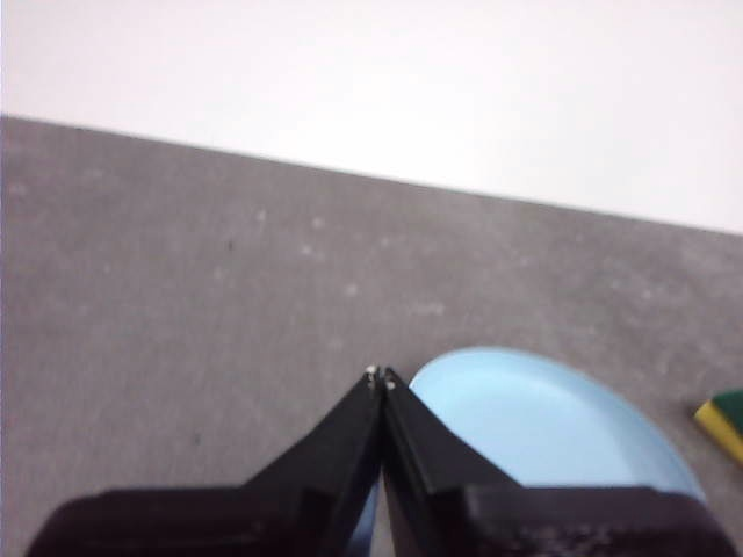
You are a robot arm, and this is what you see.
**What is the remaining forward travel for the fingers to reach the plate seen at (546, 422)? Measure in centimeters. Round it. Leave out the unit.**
22

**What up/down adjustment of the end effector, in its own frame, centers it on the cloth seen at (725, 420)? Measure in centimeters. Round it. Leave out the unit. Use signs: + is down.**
19

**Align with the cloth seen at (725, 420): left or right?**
right

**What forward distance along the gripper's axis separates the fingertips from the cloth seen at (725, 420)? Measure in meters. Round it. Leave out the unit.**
0.25

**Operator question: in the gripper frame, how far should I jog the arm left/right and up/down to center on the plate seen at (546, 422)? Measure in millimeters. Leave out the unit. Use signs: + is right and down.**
(124, 167)

